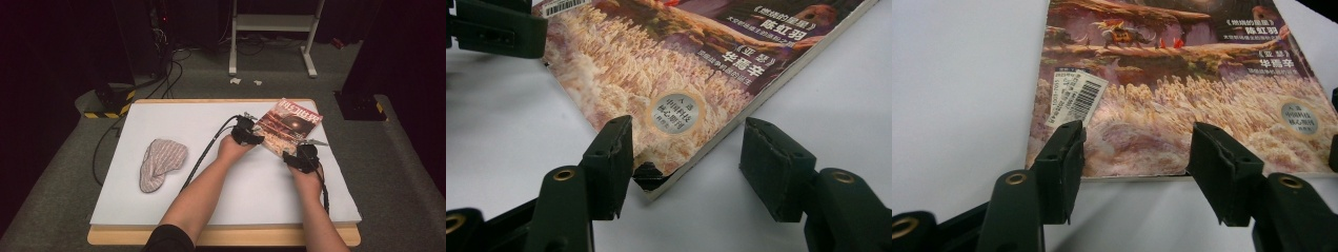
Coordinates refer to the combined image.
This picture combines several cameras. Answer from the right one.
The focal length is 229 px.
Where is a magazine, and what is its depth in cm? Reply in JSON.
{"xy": [1186, 79], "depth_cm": 14.6}
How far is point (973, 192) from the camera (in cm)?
10.1
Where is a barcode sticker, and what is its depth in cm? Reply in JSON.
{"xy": [1076, 97], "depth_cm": 12.5}
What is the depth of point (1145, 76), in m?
0.141
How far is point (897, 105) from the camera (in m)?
0.114
